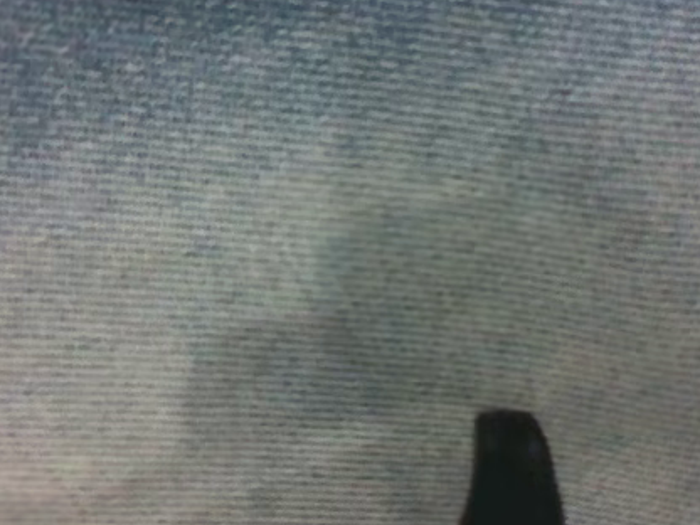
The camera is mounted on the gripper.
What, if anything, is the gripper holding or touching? Nothing that can be clearly identified.
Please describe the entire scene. A pale grey and blue surface with fine horizontal lines, resembling fabric, fills nearly the entire view. Its tone is bluer toward the top, and soft shadows fall across the middle. A dark, narrow shape, possibly a gripper finger, enters from the bottom edge to the right of center.
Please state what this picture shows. The picture shows a blurry close-up of a greyish-blue surface with a fine, fabric-like texture, with a dark object protruding from the bottom edge.
Now find how far the spot at (334, 180) is from the surface at (416, 53). (Unit: centimetres) 1.7 centimetres
Tell me the distance from the viewpoint to the spot at (334, 180). (Unit: centimetres) 11.9 centimetres
If I'm looking through this camera, how far away is the surface at (300, 83)? (Unit: centimetres) 11.6 centimetres
